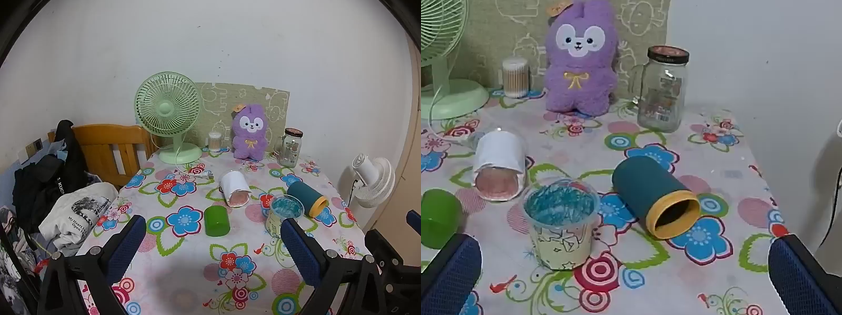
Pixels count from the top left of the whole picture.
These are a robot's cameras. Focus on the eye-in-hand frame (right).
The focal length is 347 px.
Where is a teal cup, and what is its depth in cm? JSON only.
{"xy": [655, 197], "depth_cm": 37.0}
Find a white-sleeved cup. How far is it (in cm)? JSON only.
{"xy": [498, 163], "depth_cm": 39.3}
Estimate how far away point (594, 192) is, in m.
0.34
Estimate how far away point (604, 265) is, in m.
0.34
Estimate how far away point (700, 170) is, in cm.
52.0
